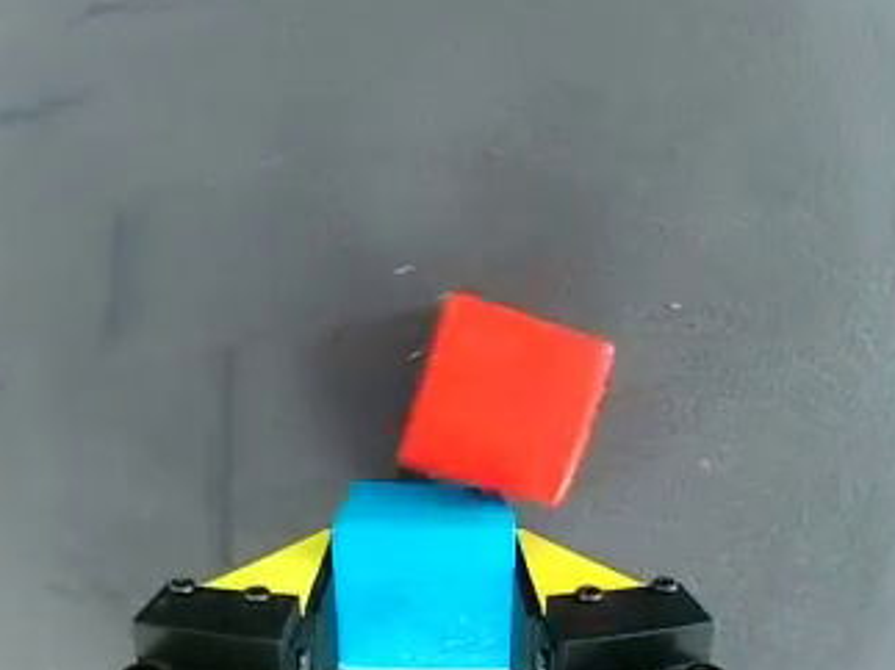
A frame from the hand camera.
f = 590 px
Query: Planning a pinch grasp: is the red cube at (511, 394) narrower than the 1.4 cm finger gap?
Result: no
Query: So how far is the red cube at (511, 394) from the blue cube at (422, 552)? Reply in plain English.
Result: The blue cube at (422, 552) lies at a distance from the red cube at (511, 394) of about 3.0 cm.
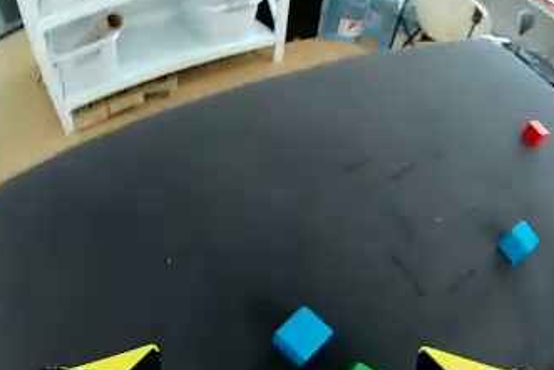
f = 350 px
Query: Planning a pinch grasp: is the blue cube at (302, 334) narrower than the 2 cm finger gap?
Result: no
